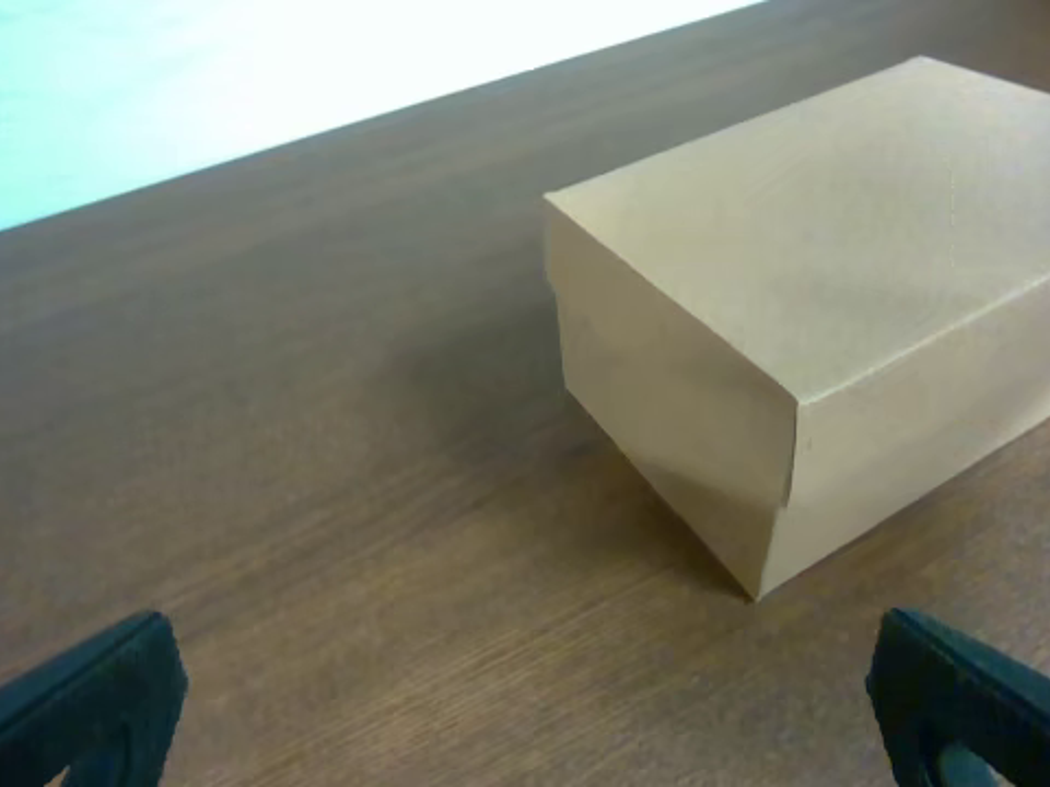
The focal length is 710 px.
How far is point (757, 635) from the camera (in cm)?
24.2
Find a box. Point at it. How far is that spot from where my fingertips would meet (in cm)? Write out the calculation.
Where the fingertips would meet: pixel (526, 646), depth ≈ 9.5 cm
Box: pixel (871, 274), depth ≈ 21.1 cm
Forward = object depth - fingertip depth = 21.1 - 9.5 = 11.6 cm
Right of the fingertips ≈ 10.2 cm
Down from the fingertips ≈ -7.0 cm
Straight-line distance = √(forward² + right² + down²) = √(11.6² + 10.2² + (-7.0)²) = 17.0 cm
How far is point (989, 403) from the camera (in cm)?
24.3
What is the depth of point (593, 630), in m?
0.25
